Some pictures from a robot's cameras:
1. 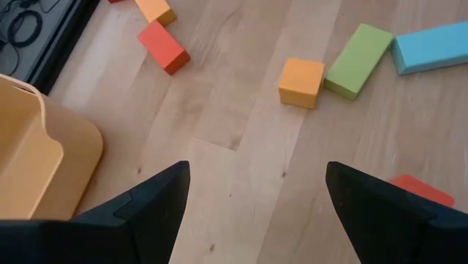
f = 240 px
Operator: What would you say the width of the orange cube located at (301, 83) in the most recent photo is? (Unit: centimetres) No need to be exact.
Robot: 3 centimetres
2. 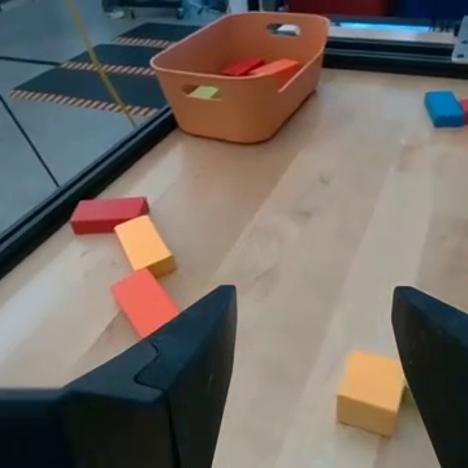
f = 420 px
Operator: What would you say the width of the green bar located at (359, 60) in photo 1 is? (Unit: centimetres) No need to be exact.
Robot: 3 centimetres
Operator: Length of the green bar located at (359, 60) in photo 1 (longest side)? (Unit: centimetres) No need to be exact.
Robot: 6 centimetres
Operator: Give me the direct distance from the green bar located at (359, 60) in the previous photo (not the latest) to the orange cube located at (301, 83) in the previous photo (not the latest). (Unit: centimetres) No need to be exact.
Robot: 5 centimetres
